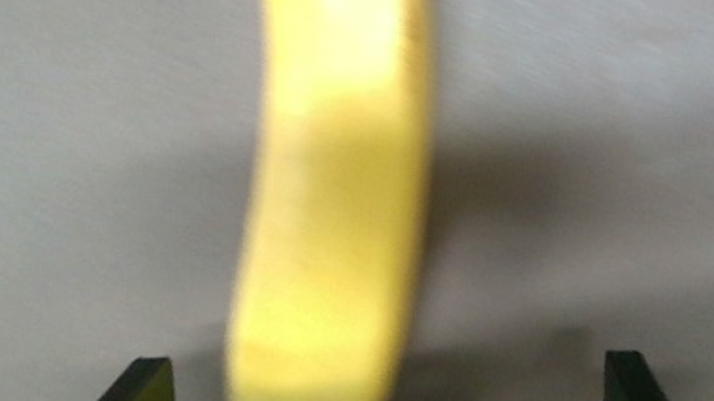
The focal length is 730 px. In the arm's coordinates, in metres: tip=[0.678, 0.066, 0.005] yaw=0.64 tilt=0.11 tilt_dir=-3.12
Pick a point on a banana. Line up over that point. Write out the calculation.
Banana: pixel (330, 68)
Where the gripper would land: (393, 370)
Offset right in the image ≈ -0.008 m
Offset up in the image ≈ 0.068 m
Image right, in the arm's axes = (cos(yaw), sin(yaw)) = (cos(0.64), sin(0.64)) = (0.802, 0.597)
Image up, in the arm's axes = (-sin(yaw), cos(yaw)) = (-0.597, 0.802)
Move = offset right * image right + offset up * image up = -0.008 * (0.802, 0.597) + 0.068 * (-0.597, 0.802) = (-0.047, 0.050) m
Target = tip + move = (0.678, 0.066) + (-0.047, 0.050) = (0.631, 0.116) m
Distance to move = sqrt((-0.047)^2 + 0.050^2) = 0.069 m
Lined up before moving (within 0.02 m)? 0.069 >= 0.02, so no
